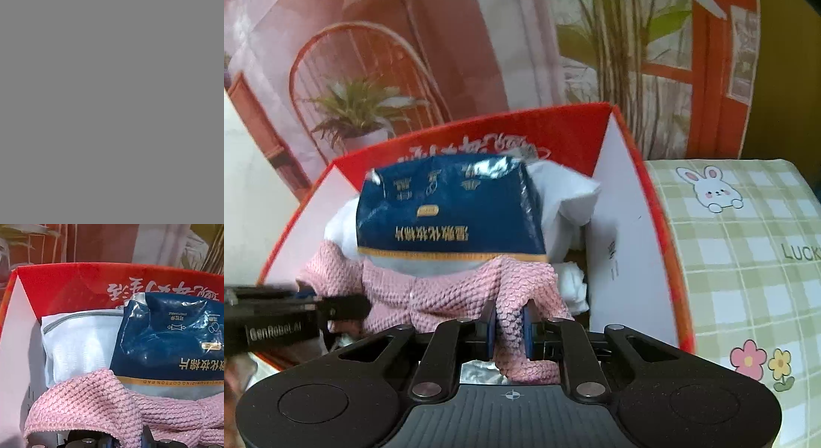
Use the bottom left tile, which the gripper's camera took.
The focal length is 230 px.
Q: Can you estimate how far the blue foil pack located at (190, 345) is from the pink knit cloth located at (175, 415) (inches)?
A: 2.3 inches
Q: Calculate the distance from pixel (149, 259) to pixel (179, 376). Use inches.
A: 12.9 inches
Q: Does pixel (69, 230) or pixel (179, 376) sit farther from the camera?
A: pixel (69, 230)
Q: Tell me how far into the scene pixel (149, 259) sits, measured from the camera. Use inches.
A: 17.2 inches
